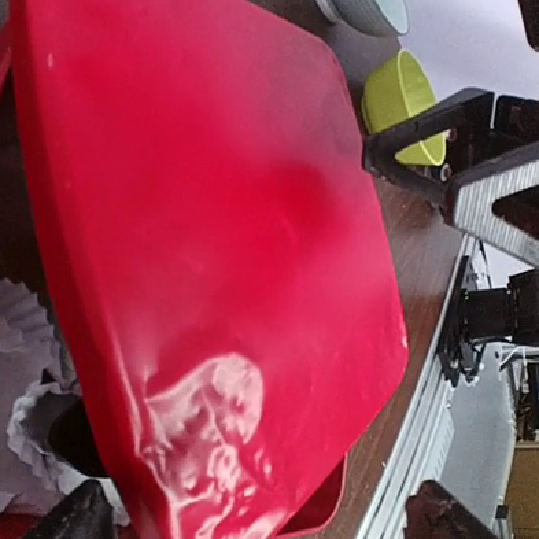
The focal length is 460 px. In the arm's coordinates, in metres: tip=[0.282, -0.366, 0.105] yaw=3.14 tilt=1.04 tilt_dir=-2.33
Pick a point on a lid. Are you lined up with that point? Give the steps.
Lid: pixel (211, 235)
Where the gripper would land if lowered vertically: (208, 495)
Gap right in the image ~ -0.002 m
Gap up in the image ~ 0.066 m
Image right, in the arm's axes = (cos(yaw), sin(yaw)) = (cos(3.14), sin(3.14)) = (-1.000, 0.002)
Image up, in the arm's axes = (-sin(yaw), cos(yaw)) = (-0.002, -1.000)
Move = gap right * image right + gap up * image up = -0.002 * (-1.000, 0.002) + 0.066 * (-0.002, -1.000) = (0.002, -0.066) m
Target = tip + move = (0.282, -0.366) + (0.002, -0.066) = (0.284, -0.432) m
Length of the move = sqrt(0.002**2 + (-0.066)**2) = 0.066 m
Lined up (within 0.02 m)? 0.066 >= 0.02, so no
